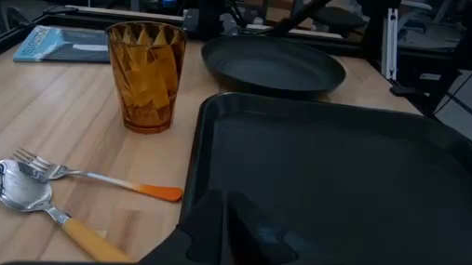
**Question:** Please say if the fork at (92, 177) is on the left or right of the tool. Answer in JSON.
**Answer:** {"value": "left"}

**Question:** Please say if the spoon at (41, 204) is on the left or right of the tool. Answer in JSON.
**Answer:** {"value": "left"}

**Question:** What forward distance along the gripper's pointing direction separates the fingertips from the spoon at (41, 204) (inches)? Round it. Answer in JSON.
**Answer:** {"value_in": 5}

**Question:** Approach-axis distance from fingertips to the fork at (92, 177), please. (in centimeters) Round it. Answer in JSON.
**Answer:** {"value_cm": 18}

